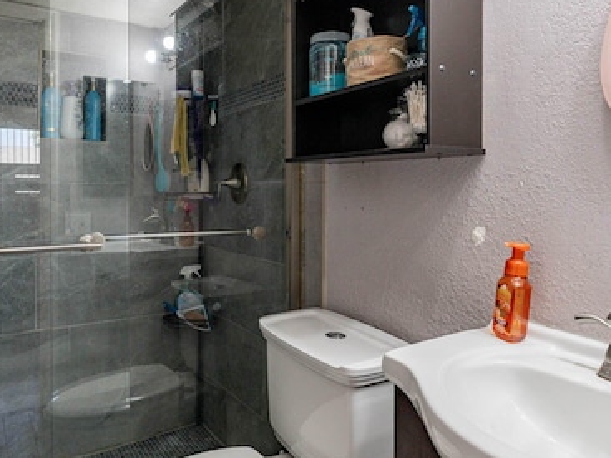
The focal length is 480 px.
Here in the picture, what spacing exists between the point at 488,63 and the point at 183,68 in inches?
43.5

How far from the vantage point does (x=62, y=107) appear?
167 cm

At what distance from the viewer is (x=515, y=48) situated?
98cm

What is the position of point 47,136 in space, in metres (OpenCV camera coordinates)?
(-0.91, -0.33, 1.69)

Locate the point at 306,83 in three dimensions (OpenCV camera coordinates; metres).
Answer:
(0.00, -0.44, 1.43)

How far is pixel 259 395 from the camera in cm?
181

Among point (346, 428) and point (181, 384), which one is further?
point (181, 384)

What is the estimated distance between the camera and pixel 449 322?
1.17 meters

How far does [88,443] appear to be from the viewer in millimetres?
1867

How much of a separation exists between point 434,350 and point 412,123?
50 centimetres

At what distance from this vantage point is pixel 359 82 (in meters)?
1.18

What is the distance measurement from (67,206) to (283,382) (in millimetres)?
979

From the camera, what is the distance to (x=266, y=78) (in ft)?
5.56

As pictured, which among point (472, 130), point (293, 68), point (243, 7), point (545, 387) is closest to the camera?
point (545, 387)

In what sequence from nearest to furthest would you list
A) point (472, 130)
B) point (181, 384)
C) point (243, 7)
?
point (472, 130)
point (243, 7)
point (181, 384)

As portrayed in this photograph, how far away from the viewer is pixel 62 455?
187cm

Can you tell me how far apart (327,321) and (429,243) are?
43cm

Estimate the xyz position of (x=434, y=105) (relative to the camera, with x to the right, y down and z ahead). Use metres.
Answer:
(0.27, -0.26, 0.98)

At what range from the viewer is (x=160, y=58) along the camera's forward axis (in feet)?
5.50

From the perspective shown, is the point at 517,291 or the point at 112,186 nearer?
the point at 517,291

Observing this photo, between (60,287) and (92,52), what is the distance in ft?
2.92

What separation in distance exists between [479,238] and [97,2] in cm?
145

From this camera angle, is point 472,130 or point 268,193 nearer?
point 472,130
